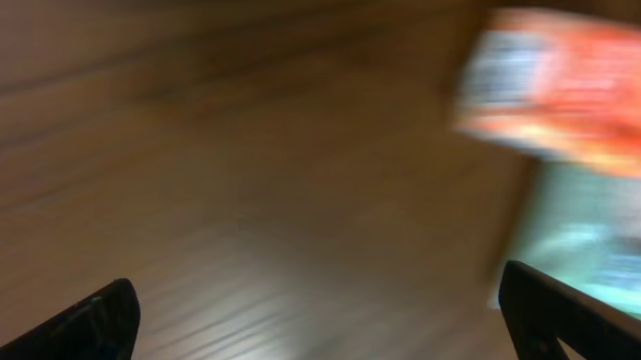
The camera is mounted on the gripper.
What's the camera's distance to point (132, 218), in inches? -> 6.7 in
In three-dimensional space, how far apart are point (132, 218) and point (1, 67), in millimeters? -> 90 mm
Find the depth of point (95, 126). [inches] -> 6.4 in
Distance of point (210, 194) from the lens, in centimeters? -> 17.2 cm
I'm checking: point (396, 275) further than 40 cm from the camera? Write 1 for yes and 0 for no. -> 0
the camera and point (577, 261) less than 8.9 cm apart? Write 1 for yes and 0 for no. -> 0
